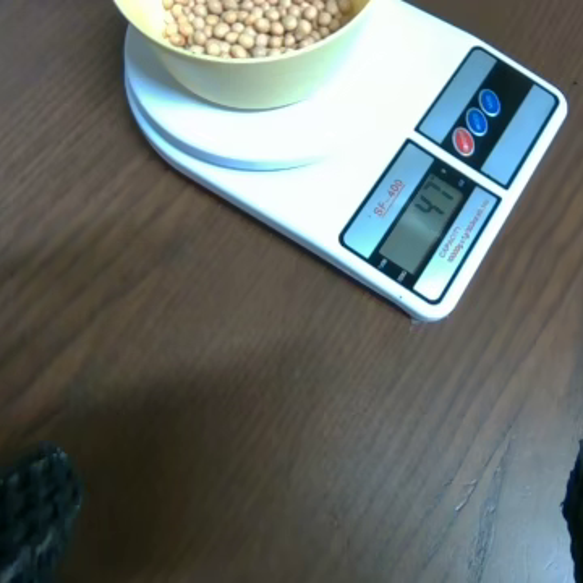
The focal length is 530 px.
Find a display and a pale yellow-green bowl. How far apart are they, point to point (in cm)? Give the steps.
Display: pixel (429, 212), depth ≈ 25.1 cm
Pale yellow-green bowl: pixel (246, 83), depth ≈ 21.6 cm
Difference in the image plane ≈ 9.5 cm
Depth difference = 25.1 - 21.6 = 3.5 cm
Straight-line distance = √(difference in the image plane² + depth difference²) = √(9.5² + 3.5²) = 10.1 cm
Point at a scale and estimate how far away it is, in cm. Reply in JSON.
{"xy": [382, 169], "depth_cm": 25.4}
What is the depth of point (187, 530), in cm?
21.7
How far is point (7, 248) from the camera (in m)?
0.26
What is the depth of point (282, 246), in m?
0.26
